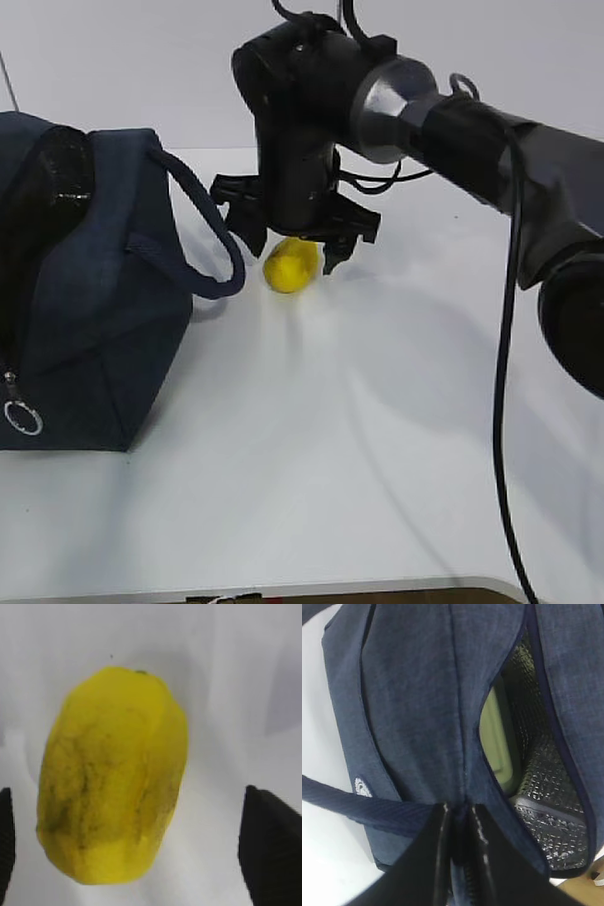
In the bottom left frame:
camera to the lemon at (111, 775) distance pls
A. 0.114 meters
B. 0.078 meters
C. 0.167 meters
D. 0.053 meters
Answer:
A
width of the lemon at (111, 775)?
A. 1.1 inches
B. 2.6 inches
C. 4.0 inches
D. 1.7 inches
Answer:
D
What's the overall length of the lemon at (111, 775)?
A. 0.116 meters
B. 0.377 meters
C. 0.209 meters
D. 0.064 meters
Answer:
D
